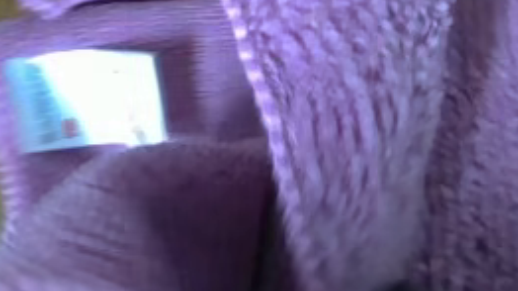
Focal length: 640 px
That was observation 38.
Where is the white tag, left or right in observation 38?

left

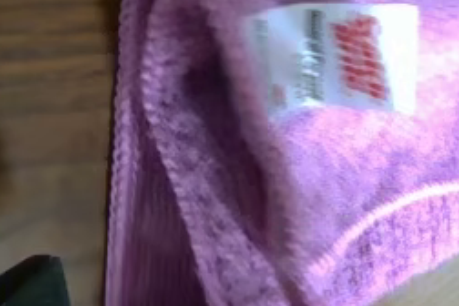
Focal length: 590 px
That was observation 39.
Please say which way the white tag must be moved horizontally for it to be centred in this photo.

left

